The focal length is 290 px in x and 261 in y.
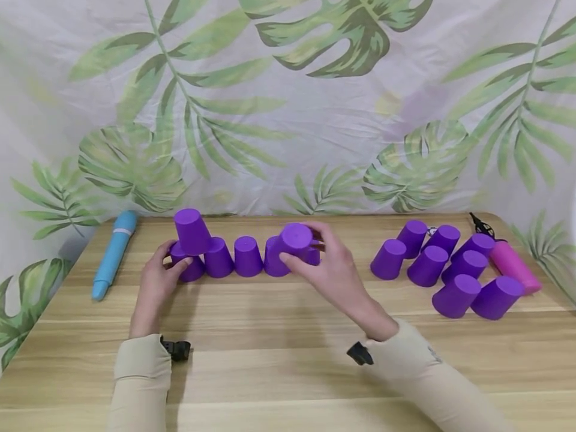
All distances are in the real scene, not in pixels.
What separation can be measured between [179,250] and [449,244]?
0.533 m

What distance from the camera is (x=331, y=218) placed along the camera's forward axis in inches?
29.76

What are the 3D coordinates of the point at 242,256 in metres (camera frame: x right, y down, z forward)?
(-0.090, 0.089, 0.576)

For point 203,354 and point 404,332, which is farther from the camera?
point 203,354

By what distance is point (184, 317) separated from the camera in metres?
0.538

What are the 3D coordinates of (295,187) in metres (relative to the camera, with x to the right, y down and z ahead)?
(0.018, -0.075, 0.686)

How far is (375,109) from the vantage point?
0.556 metres

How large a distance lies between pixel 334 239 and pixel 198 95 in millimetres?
368

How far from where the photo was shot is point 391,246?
560 millimetres

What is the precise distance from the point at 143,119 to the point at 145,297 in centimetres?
34.0

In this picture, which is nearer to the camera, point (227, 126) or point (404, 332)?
point (404, 332)

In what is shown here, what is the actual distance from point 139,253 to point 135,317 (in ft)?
0.807

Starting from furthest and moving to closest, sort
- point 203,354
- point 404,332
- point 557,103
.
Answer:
point 557,103 > point 203,354 > point 404,332

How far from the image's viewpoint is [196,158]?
59.7cm

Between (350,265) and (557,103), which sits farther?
(557,103)

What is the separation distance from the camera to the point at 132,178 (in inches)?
24.77

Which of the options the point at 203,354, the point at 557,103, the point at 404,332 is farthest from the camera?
the point at 557,103

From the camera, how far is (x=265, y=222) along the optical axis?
731 mm

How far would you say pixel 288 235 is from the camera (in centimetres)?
39.6

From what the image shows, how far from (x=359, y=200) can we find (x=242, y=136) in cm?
32.3

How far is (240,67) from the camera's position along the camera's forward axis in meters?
0.494

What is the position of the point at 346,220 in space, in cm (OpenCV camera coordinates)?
(15.1, 1.3, 74.7)

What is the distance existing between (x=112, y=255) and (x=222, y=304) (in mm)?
262
